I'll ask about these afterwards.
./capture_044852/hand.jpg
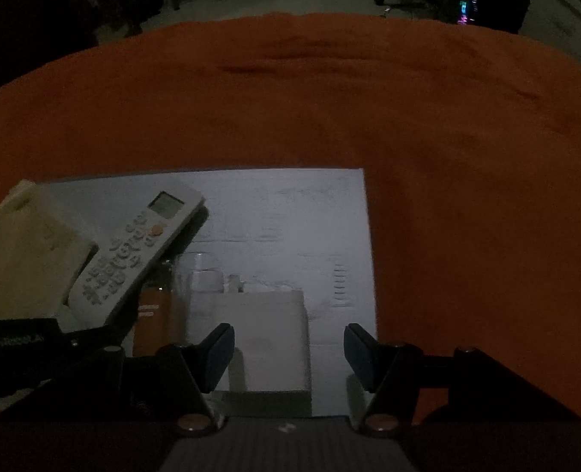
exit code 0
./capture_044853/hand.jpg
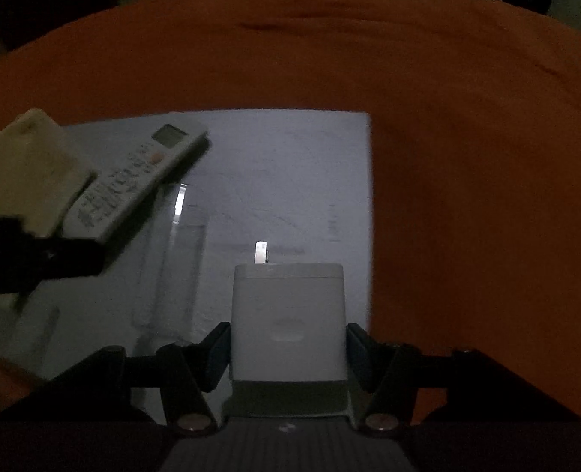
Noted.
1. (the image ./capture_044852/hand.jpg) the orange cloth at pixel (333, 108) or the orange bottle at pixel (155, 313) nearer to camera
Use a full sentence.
The orange cloth at pixel (333, 108) and the orange bottle at pixel (155, 313) differ in depth, and the closer of them is the orange bottle.
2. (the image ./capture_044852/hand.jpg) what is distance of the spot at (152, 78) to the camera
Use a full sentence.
From where the picture was taken, the spot at (152, 78) is about 37.4cm away.
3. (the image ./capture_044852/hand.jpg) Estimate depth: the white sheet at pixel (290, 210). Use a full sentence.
Looking through the camera, the white sheet at pixel (290, 210) is about 23.6cm away.
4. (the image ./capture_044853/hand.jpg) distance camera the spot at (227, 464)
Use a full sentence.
Looking through the camera, the spot at (227, 464) is about 4.2cm away.
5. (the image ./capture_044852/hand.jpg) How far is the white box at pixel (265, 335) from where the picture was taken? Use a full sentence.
The white box at pixel (265, 335) has a depth from the camera of 16.6cm.
